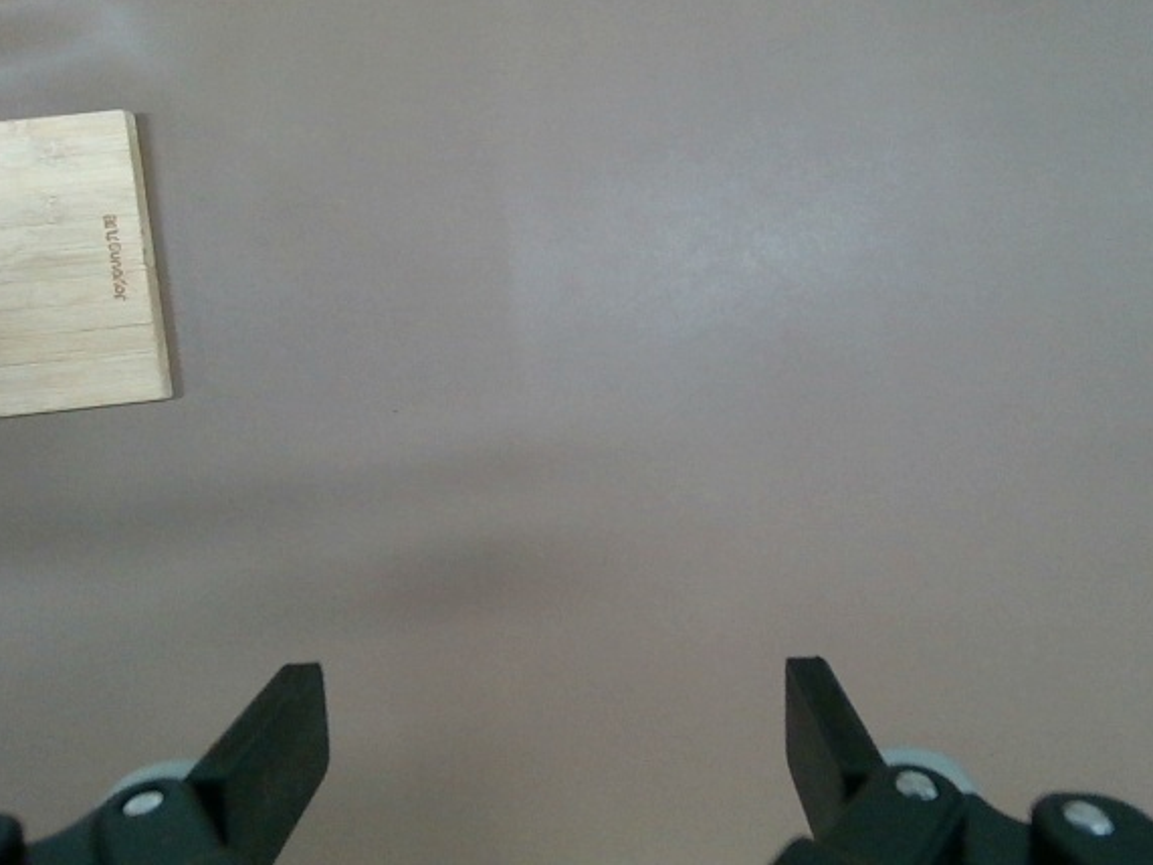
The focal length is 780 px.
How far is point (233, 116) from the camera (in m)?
0.64
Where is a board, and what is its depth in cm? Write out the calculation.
Pixel: (61, 298)
Endpoints: (39, 120), (66, 409)
Apparent size = √((66 - 39)² + (409 - 120)²) = 290 px
Physical size ≈ 23.6 cm
Depth = focal length · physical size / apparent size = 780 · 23.6 / 290 = 63.5 cm
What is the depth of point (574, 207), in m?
0.65
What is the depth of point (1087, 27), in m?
0.64
